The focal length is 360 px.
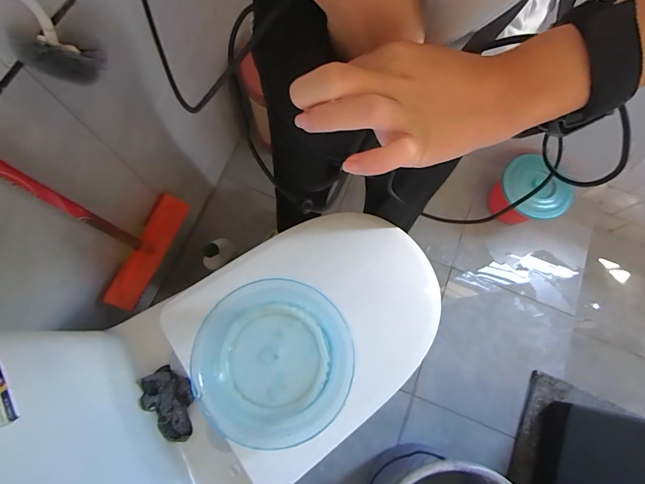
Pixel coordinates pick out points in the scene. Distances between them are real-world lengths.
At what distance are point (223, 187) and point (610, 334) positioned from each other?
1.411 m

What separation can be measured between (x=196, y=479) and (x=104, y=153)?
600 mm

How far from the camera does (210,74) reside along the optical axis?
0.796m

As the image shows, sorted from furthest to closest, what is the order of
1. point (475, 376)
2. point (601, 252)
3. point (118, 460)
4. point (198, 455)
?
point (601, 252), point (475, 376), point (198, 455), point (118, 460)

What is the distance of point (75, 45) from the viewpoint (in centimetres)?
48.9

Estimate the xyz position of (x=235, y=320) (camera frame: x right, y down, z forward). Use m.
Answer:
(-0.146, 0.132, 0.601)

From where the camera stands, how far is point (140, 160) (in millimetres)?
778

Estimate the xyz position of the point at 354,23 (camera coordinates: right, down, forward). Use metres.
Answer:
(0.021, -0.147, 0.239)

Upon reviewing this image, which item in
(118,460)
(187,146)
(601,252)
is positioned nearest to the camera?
(118,460)

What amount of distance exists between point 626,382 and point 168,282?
156.1 cm

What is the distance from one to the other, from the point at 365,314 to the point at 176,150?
61.0cm

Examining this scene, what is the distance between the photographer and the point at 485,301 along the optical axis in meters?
1.129

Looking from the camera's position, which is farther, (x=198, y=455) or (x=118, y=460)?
(x=198, y=455)

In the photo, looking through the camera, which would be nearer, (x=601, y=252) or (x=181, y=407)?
(x=181, y=407)

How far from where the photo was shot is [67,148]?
574 millimetres

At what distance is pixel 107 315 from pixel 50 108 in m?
0.513

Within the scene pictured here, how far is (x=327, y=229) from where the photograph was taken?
0.703m

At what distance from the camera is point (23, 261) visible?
1.982ft

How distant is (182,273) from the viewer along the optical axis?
1.077 m

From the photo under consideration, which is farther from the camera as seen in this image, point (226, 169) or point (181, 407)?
point (226, 169)

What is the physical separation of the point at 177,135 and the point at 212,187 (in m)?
0.330

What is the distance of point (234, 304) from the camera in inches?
22.96

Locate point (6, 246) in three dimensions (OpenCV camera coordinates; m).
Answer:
(-0.496, 0.007, 0.560)
